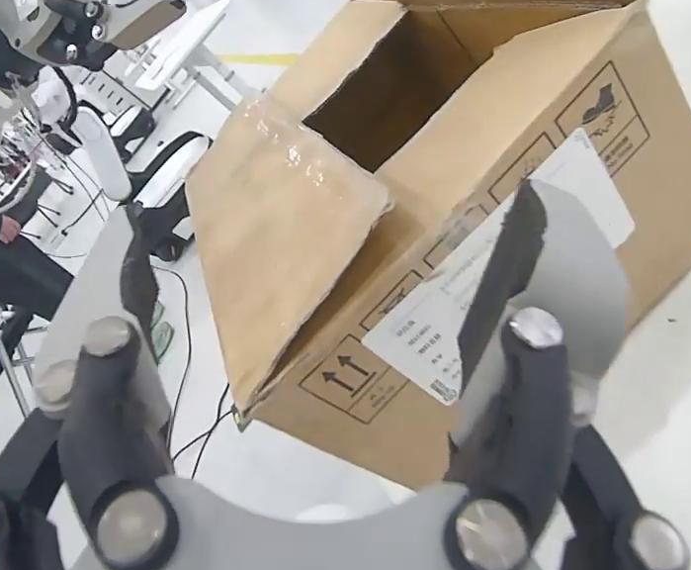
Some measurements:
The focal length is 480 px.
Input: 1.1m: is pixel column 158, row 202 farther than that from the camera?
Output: yes
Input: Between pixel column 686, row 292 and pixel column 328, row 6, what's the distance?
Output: ~3.2m
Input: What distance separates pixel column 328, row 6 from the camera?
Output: ~2.9m
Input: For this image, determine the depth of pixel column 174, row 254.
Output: ~2.4m
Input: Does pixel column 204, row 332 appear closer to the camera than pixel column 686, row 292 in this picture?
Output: no
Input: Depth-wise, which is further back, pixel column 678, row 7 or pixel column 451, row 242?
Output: pixel column 678, row 7
